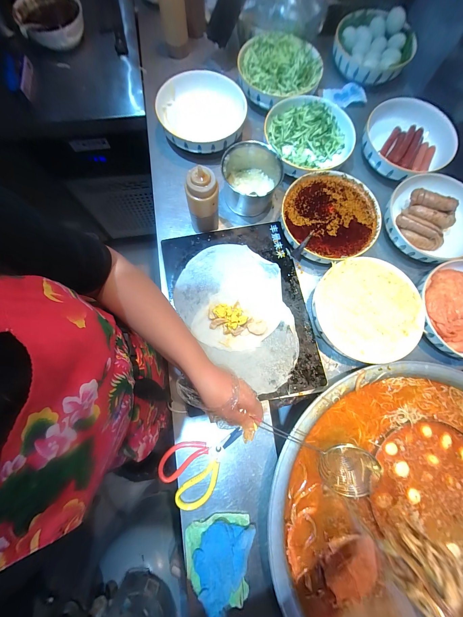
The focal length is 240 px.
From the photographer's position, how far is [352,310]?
506 millimetres

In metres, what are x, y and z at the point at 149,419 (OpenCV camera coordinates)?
(-0.146, 0.196, 0.422)

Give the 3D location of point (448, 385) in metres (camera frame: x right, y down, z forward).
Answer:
(0.459, 0.162, 0.503)

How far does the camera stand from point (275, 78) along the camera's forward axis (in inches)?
25.72

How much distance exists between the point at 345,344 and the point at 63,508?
48.7 centimetres

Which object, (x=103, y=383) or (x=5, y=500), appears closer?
(x=5, y=500)

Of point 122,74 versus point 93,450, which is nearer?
point 93,450

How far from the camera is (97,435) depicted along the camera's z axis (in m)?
0.225

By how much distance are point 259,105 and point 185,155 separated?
27.5cm

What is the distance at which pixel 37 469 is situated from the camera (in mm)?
166

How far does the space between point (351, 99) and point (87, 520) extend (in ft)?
6.351

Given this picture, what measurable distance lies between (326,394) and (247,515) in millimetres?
279

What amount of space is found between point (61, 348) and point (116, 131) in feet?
2.552

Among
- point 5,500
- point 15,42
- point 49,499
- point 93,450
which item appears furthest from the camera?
point 15,42

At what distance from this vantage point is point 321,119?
25.42 inches

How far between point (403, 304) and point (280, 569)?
1.752ft

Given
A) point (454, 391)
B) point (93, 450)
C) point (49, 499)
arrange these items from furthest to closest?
1. point (454, 391)
2. point (93, 450)
3. point (49, 499)

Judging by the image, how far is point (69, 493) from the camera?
19.5 centimetres

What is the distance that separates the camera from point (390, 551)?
11.17 inches

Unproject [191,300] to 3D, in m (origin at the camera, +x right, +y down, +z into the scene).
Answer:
(-0.088, -0.018, 0.528)

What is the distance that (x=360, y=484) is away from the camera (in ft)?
1.349

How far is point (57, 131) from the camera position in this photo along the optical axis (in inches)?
27.55

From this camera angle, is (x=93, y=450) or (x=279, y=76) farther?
(x=279, y=76)
